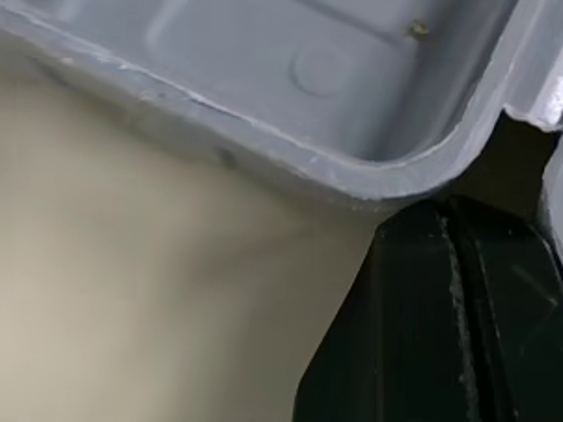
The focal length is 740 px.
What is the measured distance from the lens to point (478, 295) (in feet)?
0.218

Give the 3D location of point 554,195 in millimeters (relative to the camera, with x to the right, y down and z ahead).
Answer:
(28, -2, 72)

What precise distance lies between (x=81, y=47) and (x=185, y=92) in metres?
0.013

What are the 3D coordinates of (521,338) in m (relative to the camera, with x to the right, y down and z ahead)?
(0.021, 0.011, 0.062)

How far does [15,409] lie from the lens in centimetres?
10.1

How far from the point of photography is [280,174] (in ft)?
0.277

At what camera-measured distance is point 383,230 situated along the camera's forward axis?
0.077 m

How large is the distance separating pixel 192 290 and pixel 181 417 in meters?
0.016

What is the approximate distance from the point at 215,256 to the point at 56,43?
3.4 centimetres

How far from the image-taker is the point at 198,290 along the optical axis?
0.100m

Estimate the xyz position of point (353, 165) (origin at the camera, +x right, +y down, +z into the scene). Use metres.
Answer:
(0.008, -0.005, 0.077)

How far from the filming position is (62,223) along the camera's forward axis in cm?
10.4

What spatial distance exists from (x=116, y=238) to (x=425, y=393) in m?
0.056

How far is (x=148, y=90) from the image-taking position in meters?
0.085

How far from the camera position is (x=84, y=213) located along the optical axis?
10.3 centimetres

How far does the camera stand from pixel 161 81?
85mm

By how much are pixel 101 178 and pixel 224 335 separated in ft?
0.087
